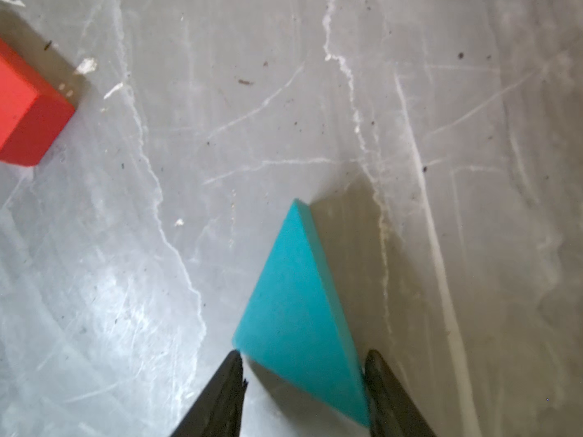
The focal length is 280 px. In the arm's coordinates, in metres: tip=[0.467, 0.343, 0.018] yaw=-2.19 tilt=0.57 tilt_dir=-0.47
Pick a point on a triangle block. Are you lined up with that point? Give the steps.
Triangle block: pixel (296, 301)
Where the gripper would land: (293, 364)
Gap right in the image ≈ 0.002 m
Gap up in the image ≈ 0.022 m
Image right, in the arm's axes = (cos(yaw), sin(yaw)) = (cos(-2.19), sin(-2.19)) = (-0.580, -0.814)
Image up, in the arm's axes = (-sin(yaw), cos(yaw)) = (0.814, -0.580)
Move = gap right * image right + gap up * image up = 0.002 * (-0.580, -0.814) + 0.022 * (0.814, -0.580) = (0.017, -0.014) m
Target = tip + move = (0.467, 0.343) + (0.017, -0.014) = (0.484, 0.329) m
Length of the move = sqrt(0.017^2 + (-0.014)^2) = 0.022 m
Lined up (within 0.02 m)? 0.022 >= 0.02, so no
